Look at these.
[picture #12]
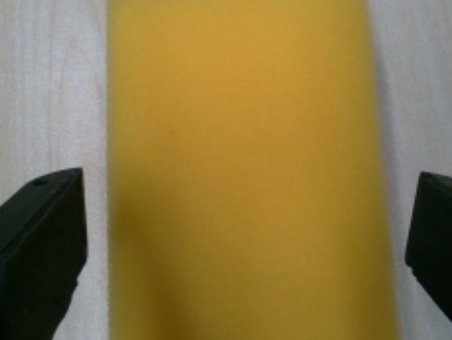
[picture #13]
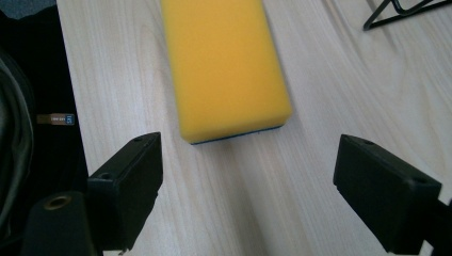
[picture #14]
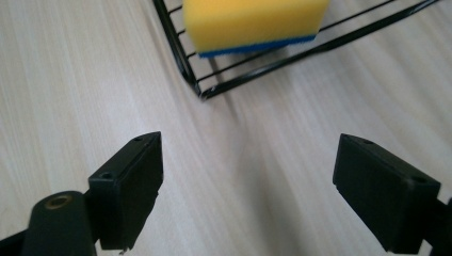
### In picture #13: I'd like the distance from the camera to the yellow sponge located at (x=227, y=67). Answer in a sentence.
The picture puts the yellow sponge located at (x=227, y=67) at a depth of 147 mm.

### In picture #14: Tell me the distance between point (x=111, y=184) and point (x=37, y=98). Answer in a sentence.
The actual distance between point (x=111, y=184) and point (x=37, y=98) is close to 183 mm.

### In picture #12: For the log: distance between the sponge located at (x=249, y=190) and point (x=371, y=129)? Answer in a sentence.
The straight-line distance between the sponge located at (x=249, y=190) and point (x=371, y=129) is 34 mm.

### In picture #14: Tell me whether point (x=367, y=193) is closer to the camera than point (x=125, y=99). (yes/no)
Yes

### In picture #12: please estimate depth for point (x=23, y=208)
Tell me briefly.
The z-distance from the camera to point (x=23, y=208) is 75 mm.

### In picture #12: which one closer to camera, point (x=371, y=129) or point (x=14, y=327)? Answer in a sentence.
Out of point (x=371, y=129) and point (x=14, y=327), closest to the camera is point (x=14, y=327).

